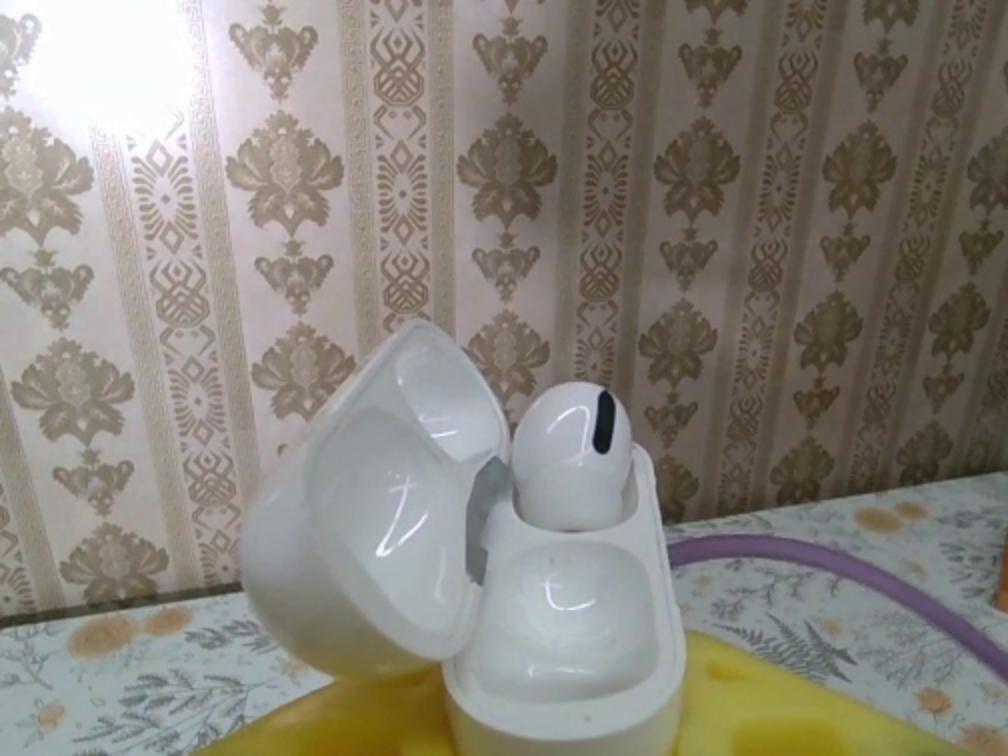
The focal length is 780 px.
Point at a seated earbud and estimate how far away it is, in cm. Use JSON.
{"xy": [571, 455], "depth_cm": 9.1}
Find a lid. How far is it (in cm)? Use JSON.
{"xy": [357, 575], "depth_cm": 5.7}
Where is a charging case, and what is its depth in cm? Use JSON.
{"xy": [393, 555], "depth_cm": 6.3}
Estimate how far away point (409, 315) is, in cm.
54.3
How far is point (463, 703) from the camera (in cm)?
6.2
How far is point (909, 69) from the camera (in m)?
0.583
